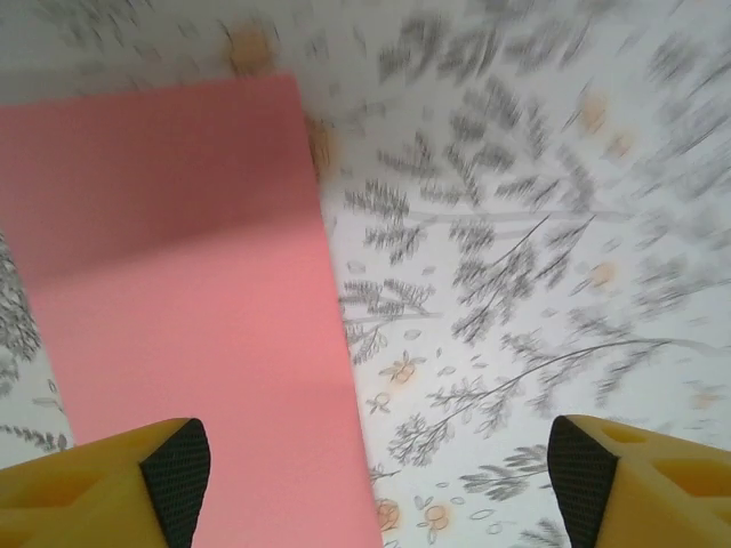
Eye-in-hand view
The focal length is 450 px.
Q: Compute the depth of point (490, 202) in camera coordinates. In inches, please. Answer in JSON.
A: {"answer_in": 7.0}
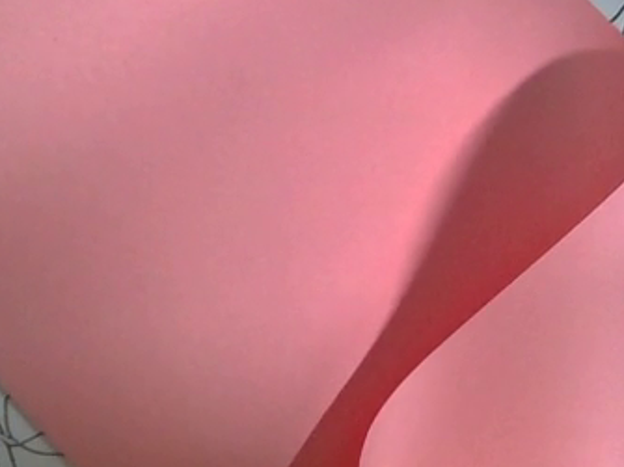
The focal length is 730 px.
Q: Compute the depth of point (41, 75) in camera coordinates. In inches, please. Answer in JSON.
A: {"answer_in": 3.2}
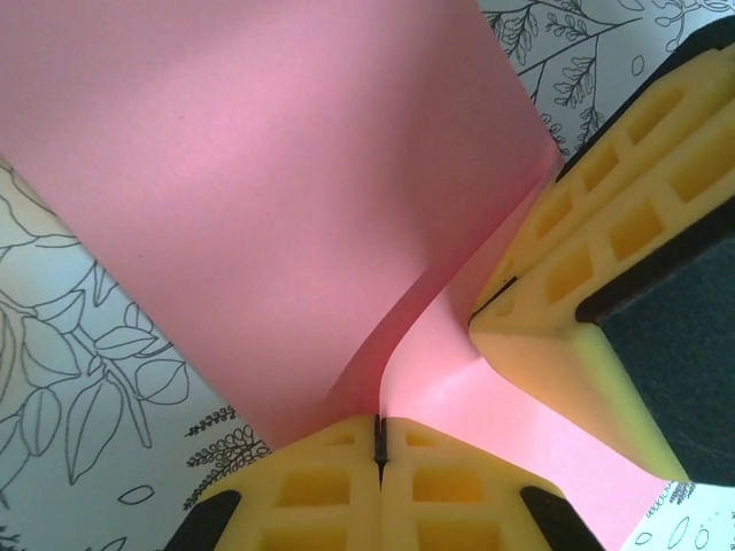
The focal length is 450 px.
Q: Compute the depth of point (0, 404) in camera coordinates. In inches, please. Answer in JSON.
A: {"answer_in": 2.8}
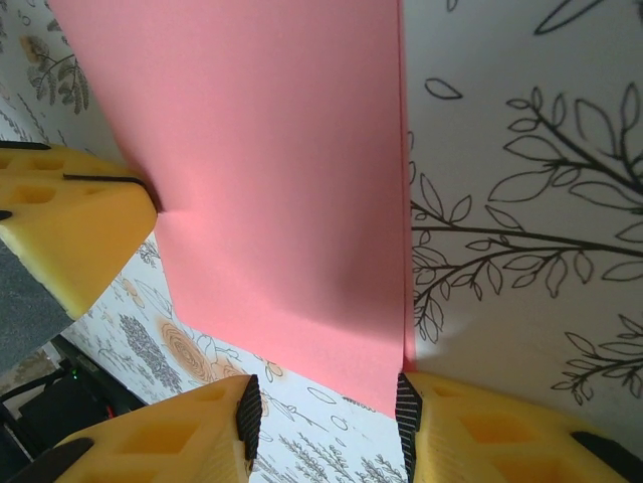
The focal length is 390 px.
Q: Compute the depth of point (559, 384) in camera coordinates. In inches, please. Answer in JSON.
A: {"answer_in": 2.7}
